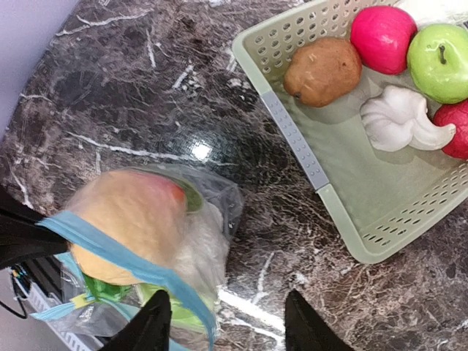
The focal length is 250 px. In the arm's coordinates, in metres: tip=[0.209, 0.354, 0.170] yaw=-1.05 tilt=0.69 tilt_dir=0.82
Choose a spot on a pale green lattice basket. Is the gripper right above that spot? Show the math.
Pale green lattice basket: at (292, 135)
Where the gripper would land: (265, 259)
Gap right in the picture: about 0.030 m
Gap up in the picture: about 0.093 m
Picture right, in the arm's axes = (cos(yaw), sin(yaw)) = (cos(-1.05), sin(-1.05)) = (0.498, -0.867)
Picture up, in the arm's axes = (-sin(yaw), cos(yaw)) = (0.867, 0.498)
Move = gap right * picture right + gap up * picture up = 0.030 * (0.498, -0.867) + 0.093 * (0.867, 0.498) = (0.096, 0.020) m
Goal = tip + move = (0.209, 0.354) + (0.096, 0.020) = (0.305, 0.374) m
Distance to move = sqrt(0.096^2 + 0.020^2) = 0.098 m
Lined up (within 0.02 m)? 0.098 >= 0.02, so no
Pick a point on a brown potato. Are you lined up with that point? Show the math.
Brown potato: at (323, 71)
Where the gripper would land: (265, 259)
Gap right in the picture: about 0.066 m
Gap up in the picture: about 0.162 m
Picture right, in the arm's axes = (cos(yaw), sin(yaw)) = (cos(-1.05), sin(-1.05)) = (0.498, -0.867)
Picture up, in the arm's axes = (-sin(yaw), cos(yaw)) = (0.867, 0.498)
Move = gap right * picture right + gap up * picture up = 0.066 * (0.498, -0.867) + 0.162 * (0.867, 0.498) = (0.173, 0.023) m
Goal = tip + move = (0.209, 0.354) + (0.173, 0.023) = (0.382, 0.377) m
Distance to move = sqrt(0.173^2 + 0.023^2) = 0.175 m
Lined up (within 0.02 m)? 0.175 >= 0.02, so no
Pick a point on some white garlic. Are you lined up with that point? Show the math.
White garlic: at (398, 121)
Where the gripper would land: (265, 259)
Gap right in the picture: about 0.139 m
Gap up in the picture: about 0.122 m
Picture right, in the arm's axes = (cos(yaw), sin(yaw)) = (cos(-1.05), sin(-1.05)) = (0.498, -0.867)
Picture up, in the arm's axes = (-sin(yaw), cos(yaw)) = (0.867, 0.498)
Move = gap right * picture right + gap up * picture up = 0.139 * (0.498, -0.867) + 0.122 * (0.867, 0.498) = (0.175, -0.060) m
Goal = tip + move = (0.209, 0.354) + (0.175, -0.060) = (0.384, 0.294) m
Distance to move = sqrt(0.175^2 + (-0.060)^2) = 0.185 m
Lined up (within 0.02 m)? 0.185 >= 0.02, so no
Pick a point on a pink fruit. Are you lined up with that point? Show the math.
Pink fruit: at (382, 36)
Where the gripper would land: (265, 259)
Gap right in the picture: about 0.132 m
Gap up in the picture: about 0.195 m
Picture right, in the arm's axes = (cos(yaw), sin(yaw)) = (cos(-1.05), sin(-1.05)) = (0.498, -0.867)
Picture up, in the arm's axes = (-sin(yaw), cos(yaw)) = (0.867, 0.498)
Move = gap right * picture right + gap up * picture up = 0.132 * (0.498, -0.867) + 0.195 * (0.867, 0.498) = (0.235, -0.017) m
Goal = tip + move = (0.209, 0.354) + (0.235, -0.017) = (0.444, 0.337) m
Distance to move = sqrt(0.235^2 + (-0.017)^2) = 0.236 m
Lined up (within 0.02 m)? 0.236 >= 0.02, so no
